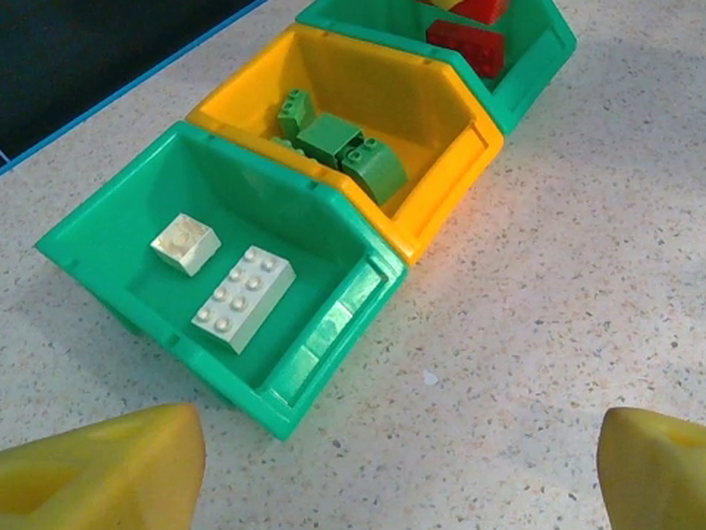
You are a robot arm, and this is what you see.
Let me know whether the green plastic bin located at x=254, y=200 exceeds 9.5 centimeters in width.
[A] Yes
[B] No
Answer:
A
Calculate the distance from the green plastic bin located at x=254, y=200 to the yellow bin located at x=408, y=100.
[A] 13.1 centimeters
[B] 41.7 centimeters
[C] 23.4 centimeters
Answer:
A
